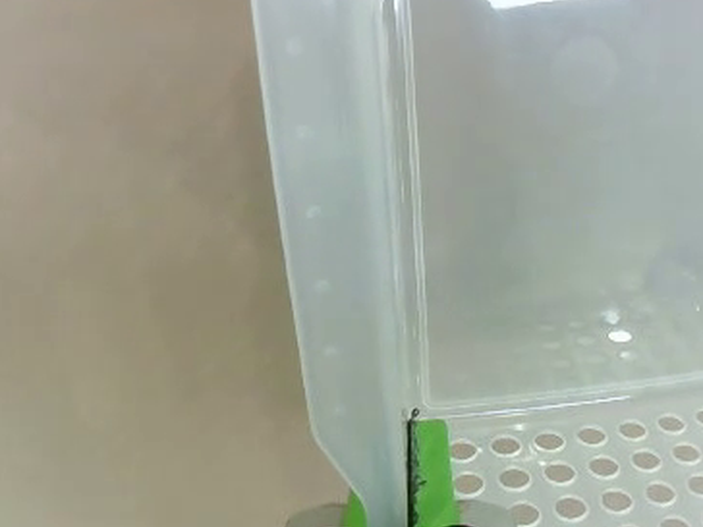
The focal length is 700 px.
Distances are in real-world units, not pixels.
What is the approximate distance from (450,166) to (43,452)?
0.178 m

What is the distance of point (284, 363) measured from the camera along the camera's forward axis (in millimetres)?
209

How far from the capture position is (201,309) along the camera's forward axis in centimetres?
20.3

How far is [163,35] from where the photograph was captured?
6.58 inches

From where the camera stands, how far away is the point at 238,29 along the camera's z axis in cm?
16.5

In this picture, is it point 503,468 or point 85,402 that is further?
point 85,402

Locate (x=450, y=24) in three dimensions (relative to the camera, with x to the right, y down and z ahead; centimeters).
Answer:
(2.4, -5.8, 16.3)

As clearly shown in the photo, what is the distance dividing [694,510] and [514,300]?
0.258 feet

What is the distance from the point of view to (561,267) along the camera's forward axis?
191 millimetres

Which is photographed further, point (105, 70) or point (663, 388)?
point (663, 388)

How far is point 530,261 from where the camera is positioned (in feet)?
0.625

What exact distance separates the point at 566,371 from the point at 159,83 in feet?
0.473

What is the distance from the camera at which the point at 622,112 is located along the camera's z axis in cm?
17.1

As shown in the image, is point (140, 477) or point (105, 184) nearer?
point (105, 184)

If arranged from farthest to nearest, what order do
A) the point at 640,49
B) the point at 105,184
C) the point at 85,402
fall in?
the point at 85,402 > the point at 105,184 > the point at 640,49

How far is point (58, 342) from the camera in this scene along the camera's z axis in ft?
0.697

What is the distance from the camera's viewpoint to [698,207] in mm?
182

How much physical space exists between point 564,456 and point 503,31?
0.118 meters

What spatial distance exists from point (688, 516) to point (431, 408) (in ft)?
0.278

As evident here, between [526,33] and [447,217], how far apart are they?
0.053 m

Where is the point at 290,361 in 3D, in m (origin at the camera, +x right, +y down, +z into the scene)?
(-0.018, 0.030, 0.208)

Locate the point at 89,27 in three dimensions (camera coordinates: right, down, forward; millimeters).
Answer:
(-69, -61, 167)

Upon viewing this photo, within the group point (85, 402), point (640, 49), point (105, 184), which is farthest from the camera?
point (85, 402)
